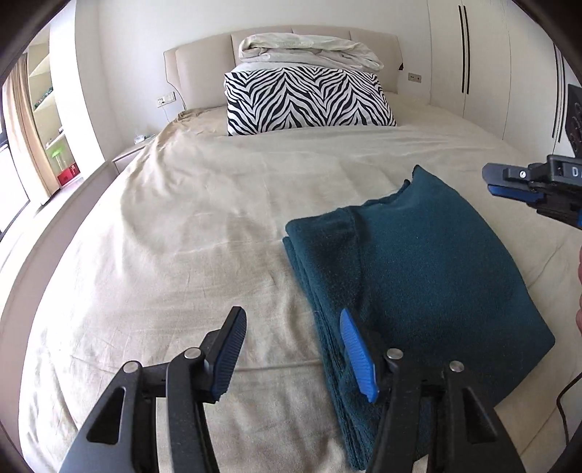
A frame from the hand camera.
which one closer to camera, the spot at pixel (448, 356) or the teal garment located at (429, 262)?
spot at pixel (448, 356)

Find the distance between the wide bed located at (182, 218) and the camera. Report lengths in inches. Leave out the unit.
12.4

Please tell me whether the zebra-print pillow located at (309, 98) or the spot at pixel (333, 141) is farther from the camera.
zebra-print pillow located at (309, 98)

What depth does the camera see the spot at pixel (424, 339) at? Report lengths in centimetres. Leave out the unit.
13.9

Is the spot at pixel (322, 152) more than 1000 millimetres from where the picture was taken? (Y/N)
N

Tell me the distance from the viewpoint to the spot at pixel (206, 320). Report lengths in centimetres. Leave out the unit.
19.3

